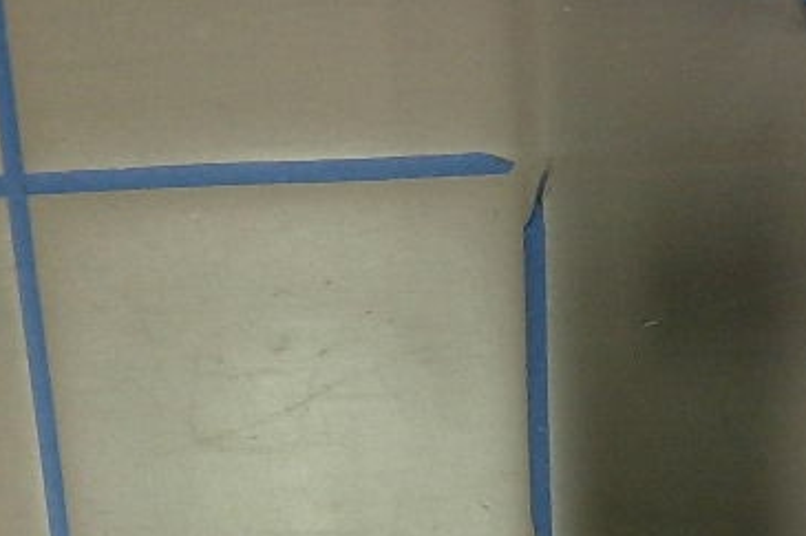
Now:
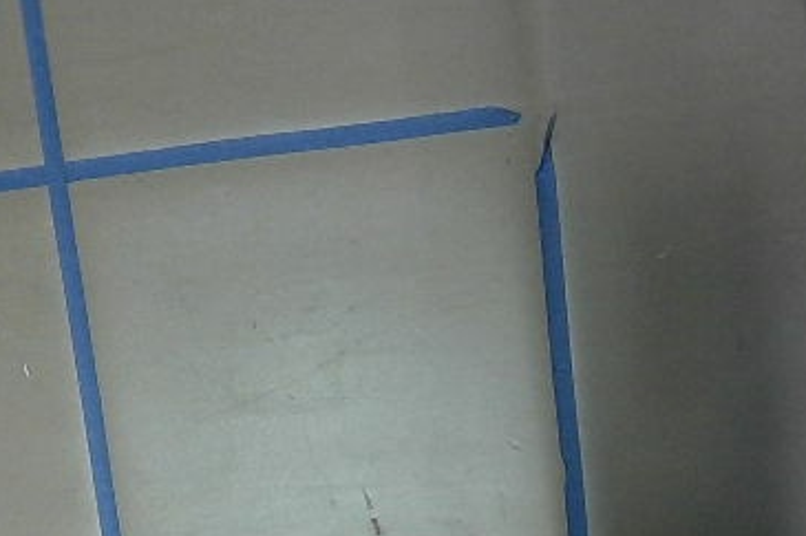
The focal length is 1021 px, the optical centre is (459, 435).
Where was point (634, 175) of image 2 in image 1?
[630, 237]
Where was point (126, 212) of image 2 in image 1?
[91, 234]
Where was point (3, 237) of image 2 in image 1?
out of view
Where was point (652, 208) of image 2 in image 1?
[645, 273]
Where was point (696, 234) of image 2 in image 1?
[689, 304]
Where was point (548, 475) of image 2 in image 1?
out of view
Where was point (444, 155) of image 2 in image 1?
[431, 200]
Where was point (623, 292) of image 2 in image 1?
[608, 358]
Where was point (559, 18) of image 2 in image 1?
[563, 64]
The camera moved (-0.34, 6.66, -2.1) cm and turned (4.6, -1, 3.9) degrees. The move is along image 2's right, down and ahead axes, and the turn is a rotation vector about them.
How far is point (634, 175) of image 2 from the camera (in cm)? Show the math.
Same point in image 1: (630, 237)
Lens distortion: small
With the camera's turn undone = (630, 237) rotated by (-4.6, 1, -3.9) degrees = (635, 309)
Disparity in y = 309 − 175 = 134 px
Pixels from centre = 309 − 435 = -126 px
Depth = (focal length × move down − pixels from centre × move ahead) / disparity = (1021 × 6.66 − (-126) × (-2.1)) / 134 = (6799.86 − 264.6) / 134 = 6535.26 / 134 = 48.8 cm
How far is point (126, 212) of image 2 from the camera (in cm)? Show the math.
Same point in image 1: (91, 234)
Lens distortion: small
With the camera's turn undone = (91, 234) rotated by (-4.6, 1, -3.9) degrees = (105, 343)
Disparity in y = 343 − 212 = 131 px
Pixels from centre = 343 − 435 = -92 px
Depth = (focal length × move down − pixels from centre × move ahead) / disparity = (1021 × 6.66 − (-92) × (-2.1)) / 131 = (6799.86 − 193.2) / 131 = 6606.66 / 131 = 50.4 cm
